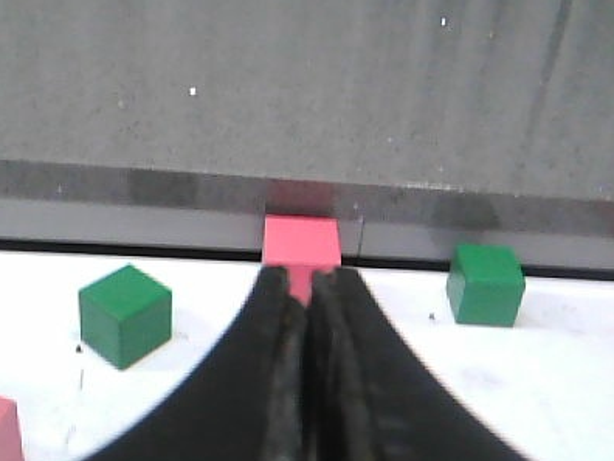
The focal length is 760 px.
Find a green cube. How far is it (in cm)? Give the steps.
Pixel: (124, 308)
Edges: (86, 340), (166, 287)
Apparent span = sqrt((166 - 86)**2 + (340 - 287)**2) = 96 px
Physical span ~ 6.9 cm
Depth = focal length * physical span / apparent span = 760 * 6.9 / 96 = 54.6 cm
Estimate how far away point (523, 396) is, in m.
0.566
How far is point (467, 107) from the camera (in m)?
0.780
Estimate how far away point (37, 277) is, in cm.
62.2
